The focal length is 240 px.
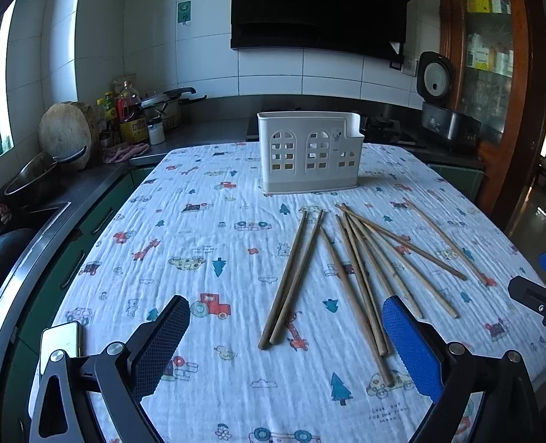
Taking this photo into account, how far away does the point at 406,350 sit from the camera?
0.076 meters

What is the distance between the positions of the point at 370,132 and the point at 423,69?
53.6cm

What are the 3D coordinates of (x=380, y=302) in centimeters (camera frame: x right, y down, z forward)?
(12.1, 9.0, 23.9)

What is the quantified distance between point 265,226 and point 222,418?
26.9cm

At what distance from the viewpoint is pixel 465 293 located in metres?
0.231

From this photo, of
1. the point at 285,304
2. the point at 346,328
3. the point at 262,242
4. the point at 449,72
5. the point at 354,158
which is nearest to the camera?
the point at 346,328

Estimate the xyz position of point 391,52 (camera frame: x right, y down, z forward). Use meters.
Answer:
(0.620, -0.927, 0.934)

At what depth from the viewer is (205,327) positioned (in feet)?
0.735

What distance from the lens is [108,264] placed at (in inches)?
11.70

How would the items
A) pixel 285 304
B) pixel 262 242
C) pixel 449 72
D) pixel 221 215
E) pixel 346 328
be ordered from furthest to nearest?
1. pixel 449 72
2. pixel 221 215
3. pixel 262 242
4. pixel 285 304
5. pixel 346 328

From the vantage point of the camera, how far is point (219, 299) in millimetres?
254

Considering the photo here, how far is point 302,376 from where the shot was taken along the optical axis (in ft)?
0.587

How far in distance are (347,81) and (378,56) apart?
244 mm

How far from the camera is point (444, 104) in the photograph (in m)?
0.995

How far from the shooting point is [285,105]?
1.153 m

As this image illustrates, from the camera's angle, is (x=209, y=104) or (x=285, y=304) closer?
(x=285, y=304)

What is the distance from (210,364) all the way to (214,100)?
1.228 meters

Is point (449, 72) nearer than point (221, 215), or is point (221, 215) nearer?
point (221, 215)

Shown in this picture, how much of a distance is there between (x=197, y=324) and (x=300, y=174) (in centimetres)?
31.0

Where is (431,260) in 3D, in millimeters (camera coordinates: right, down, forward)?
(226, 54, 286)

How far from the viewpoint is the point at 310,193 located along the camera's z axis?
446mm

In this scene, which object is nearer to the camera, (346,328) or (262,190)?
(346,328)

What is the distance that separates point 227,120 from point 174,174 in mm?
701
